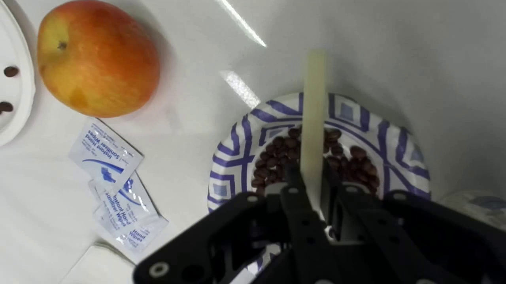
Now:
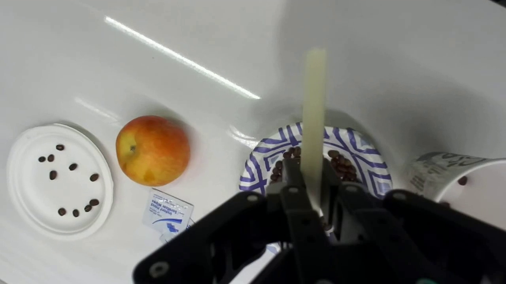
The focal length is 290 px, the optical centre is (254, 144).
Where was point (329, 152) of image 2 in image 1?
[352, 148]
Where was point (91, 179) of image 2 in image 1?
[7, 73]
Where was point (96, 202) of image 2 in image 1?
[9, 107]
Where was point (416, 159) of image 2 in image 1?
[468, 200]
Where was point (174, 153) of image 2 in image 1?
[130, 76]
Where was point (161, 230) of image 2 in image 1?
[93, 174]
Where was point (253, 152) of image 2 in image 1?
[249, 115]
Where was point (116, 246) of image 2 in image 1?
[27, 173]
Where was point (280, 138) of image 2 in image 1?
[296, 108]
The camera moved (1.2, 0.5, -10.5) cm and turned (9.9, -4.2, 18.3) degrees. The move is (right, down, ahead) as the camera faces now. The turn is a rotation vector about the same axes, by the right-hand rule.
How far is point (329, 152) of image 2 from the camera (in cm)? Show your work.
In image 1: (352, 148)
Lens distortion: small
With the camera's turn undone = (352, 148) rotated by (-9.9, 4.2, -18.3) degrees = (381, 163)
Disparity in x = 381 - 329 = 52 px
Pixels from centre = 381 - 254 = 127 px
Depth = (focal length * move right - pixels from centre * move ahead) / disparity = (290 * 1.2 - 127 * (-10.5)) / 52 = (348 - (-1333.5)) / 52 = 1681.5 / 52 = 32.3 cm
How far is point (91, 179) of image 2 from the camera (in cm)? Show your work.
In image 1: (7, 73)
Lens distortion: small
With the camera's turn undone = (7, 73) rotated by (-9.9, 4.2, -18.3) degrees = (41, 198)
Disparity in x = 41 - 91 = -50 px
Pixels from centre = 41 - 254 = -213 px
Depth = (focal length * move right - pixels from centre * move ahead) / disparity = (290 * 1.2 - (-213) * (-10.5)) / (-50) = (348 - 2236.5) / (-50) = -1888.5 / (-50) = 37.8 cm
